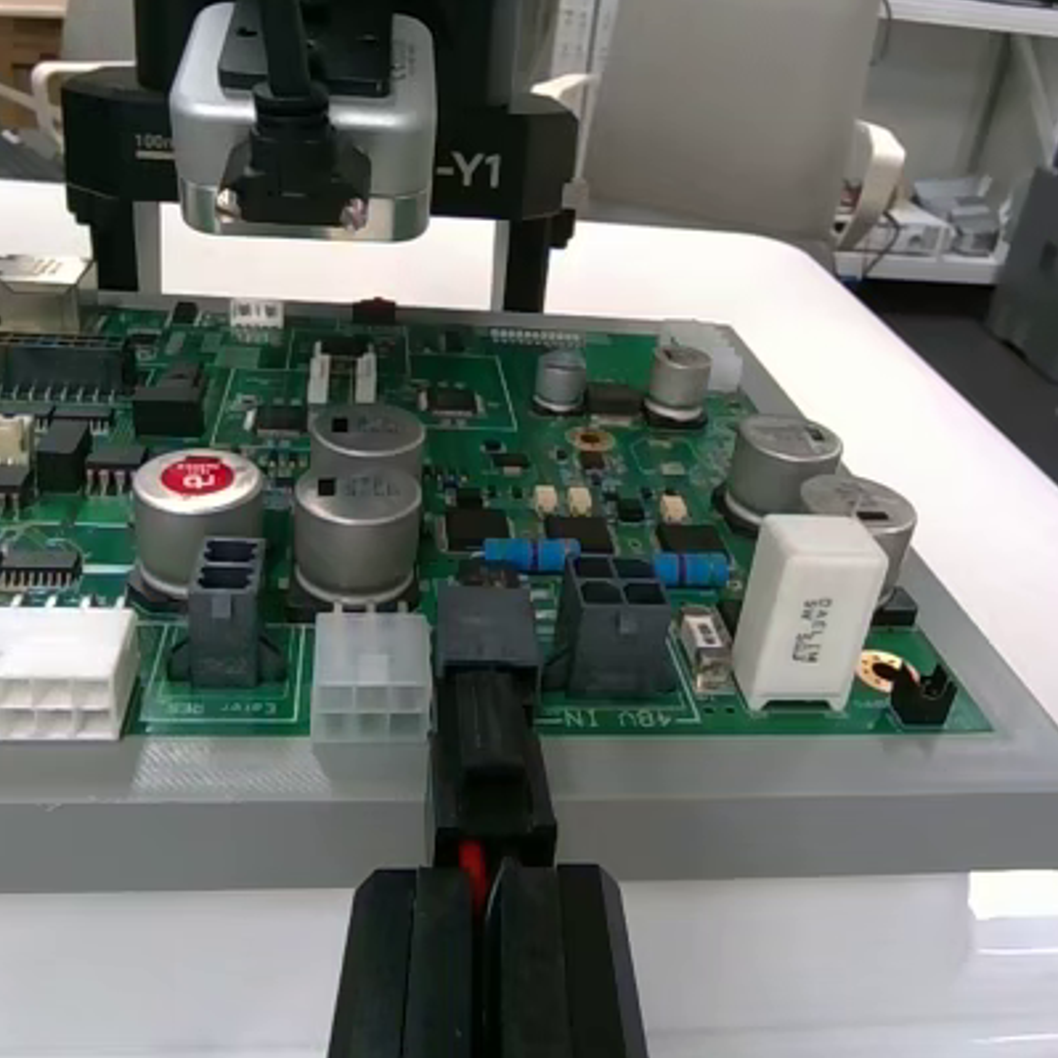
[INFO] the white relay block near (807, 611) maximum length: 2.4 cm
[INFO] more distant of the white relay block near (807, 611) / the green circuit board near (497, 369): the green circuit board
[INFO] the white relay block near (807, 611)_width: 1.5 cm
